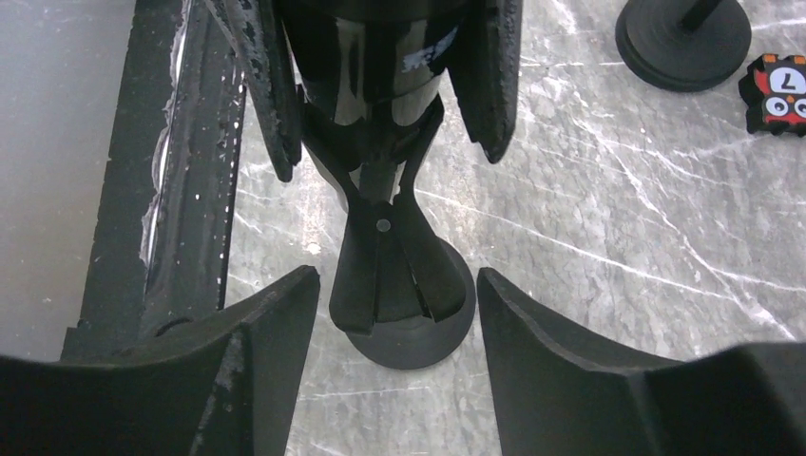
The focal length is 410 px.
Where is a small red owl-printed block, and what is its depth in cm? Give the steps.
Position in the image: (774, 83)
Edges: (772, 54), (772, 133)
Size in pixels = 133 - 54 = 79 px
Physical size ≈ 6.9 cm
Distance = focal length · physical size / size in pixels = 410 · 6.9 / 79 = 35.8 cm
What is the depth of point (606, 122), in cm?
36.7
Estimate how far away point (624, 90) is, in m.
0.374
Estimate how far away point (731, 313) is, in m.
0.324
